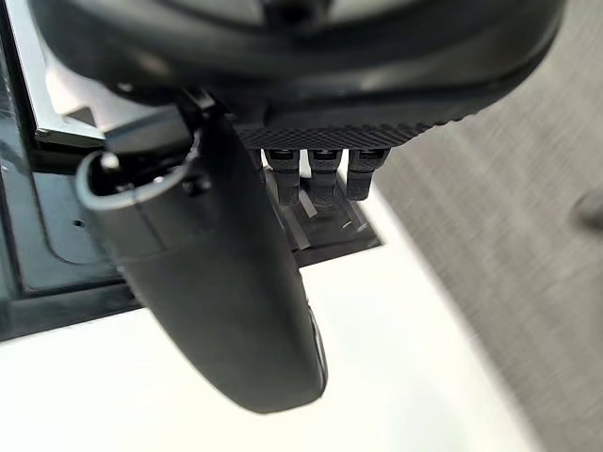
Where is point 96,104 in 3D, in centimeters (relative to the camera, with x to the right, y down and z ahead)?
(-3.5, -2.1, 4.7)

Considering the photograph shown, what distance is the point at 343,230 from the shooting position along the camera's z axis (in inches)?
17.74

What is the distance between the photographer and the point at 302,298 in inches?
2.93

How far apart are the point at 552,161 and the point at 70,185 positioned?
0.64 m

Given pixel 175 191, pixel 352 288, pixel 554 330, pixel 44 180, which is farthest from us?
pixel 554 330

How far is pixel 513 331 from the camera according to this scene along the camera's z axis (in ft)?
1.68

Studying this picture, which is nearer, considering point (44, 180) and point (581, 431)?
point (44, 180)

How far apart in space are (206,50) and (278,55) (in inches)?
0.43

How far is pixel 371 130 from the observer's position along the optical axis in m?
0.07

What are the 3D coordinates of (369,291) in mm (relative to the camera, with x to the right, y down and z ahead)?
(91, 88, 400)

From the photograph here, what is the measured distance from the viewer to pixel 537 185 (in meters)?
0.48

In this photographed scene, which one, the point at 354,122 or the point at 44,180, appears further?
the point at 44,180

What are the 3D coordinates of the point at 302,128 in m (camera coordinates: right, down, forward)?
(-0.001, -0.024, 0.067)

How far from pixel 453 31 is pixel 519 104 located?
599mm

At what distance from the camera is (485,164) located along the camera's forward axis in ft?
1.71

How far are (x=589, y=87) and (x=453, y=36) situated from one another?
2.004 ft

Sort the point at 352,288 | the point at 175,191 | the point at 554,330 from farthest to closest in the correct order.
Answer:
the point at 554,330 > the point at 352,288 > the point at 175,191

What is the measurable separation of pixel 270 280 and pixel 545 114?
612 millimetres

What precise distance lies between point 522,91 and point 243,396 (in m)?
0.64

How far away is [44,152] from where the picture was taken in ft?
0.69

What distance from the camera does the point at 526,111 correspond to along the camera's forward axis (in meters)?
0.48

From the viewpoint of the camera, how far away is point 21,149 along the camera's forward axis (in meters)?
0.20

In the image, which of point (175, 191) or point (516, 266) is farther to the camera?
point (516, 266)
